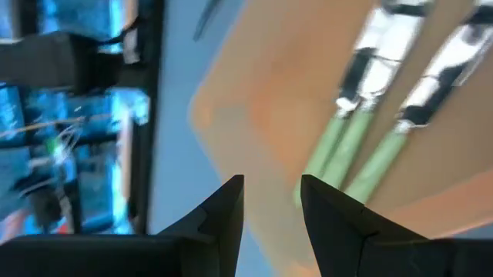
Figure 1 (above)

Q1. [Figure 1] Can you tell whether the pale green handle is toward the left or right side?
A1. right

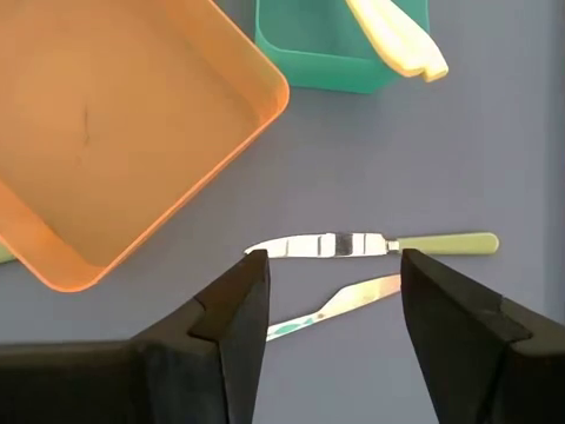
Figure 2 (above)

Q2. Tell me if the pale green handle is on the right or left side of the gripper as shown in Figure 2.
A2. right

